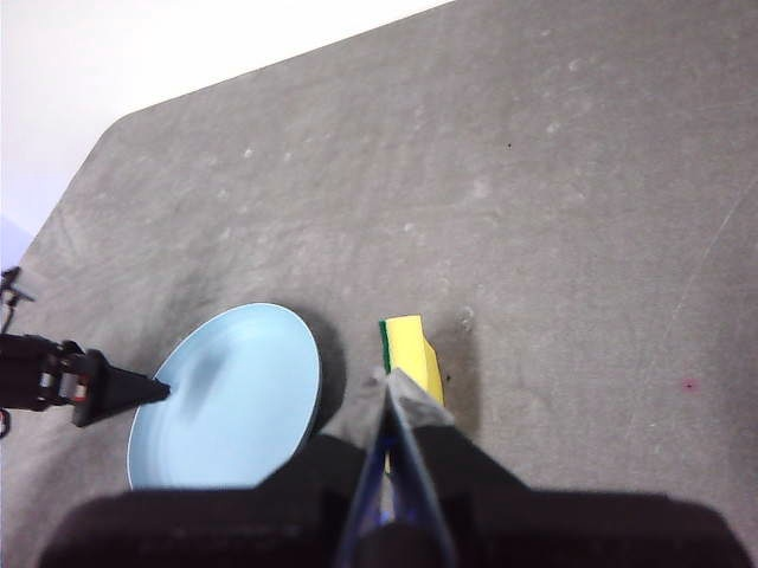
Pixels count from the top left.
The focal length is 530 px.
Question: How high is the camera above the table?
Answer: about 14 inches

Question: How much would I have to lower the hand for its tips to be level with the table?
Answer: about 9 inches

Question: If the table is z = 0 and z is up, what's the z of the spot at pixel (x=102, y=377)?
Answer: about 4 inches

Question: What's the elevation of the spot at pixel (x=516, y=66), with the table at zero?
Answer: about 0 inches

